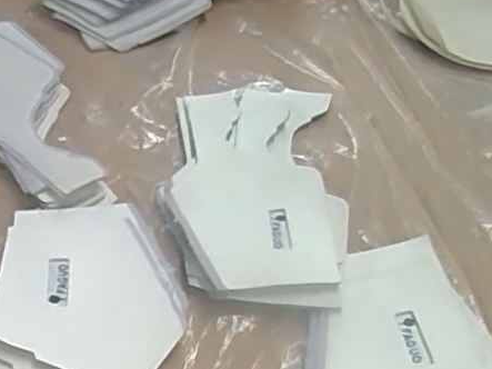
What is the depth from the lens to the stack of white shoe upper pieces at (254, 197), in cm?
44.1
